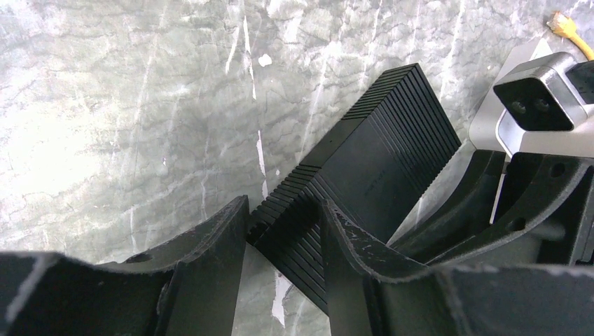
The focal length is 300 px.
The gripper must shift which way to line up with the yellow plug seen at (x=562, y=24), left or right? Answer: right
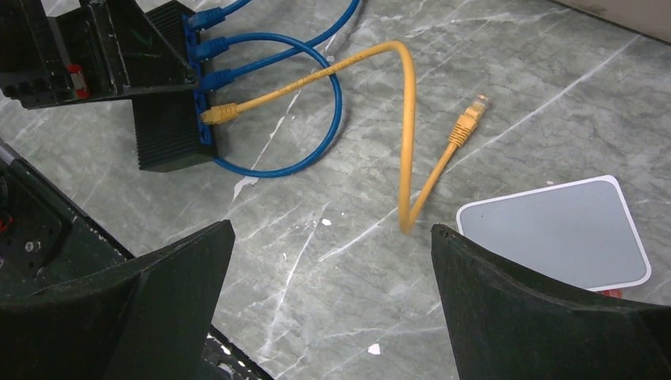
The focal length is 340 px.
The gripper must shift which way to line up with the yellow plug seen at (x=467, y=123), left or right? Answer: right
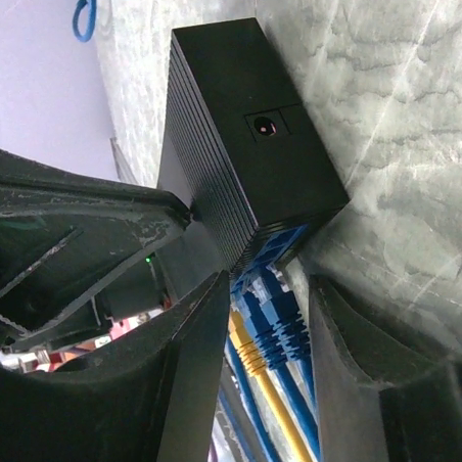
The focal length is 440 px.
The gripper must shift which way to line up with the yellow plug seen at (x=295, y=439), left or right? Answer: right
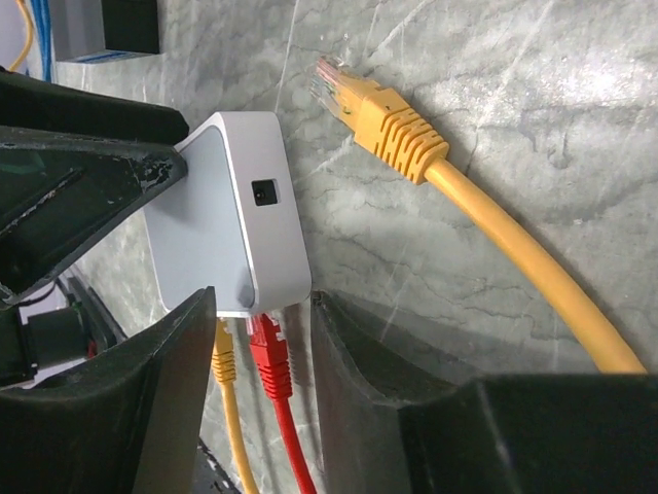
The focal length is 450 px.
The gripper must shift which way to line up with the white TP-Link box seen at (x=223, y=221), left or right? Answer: left
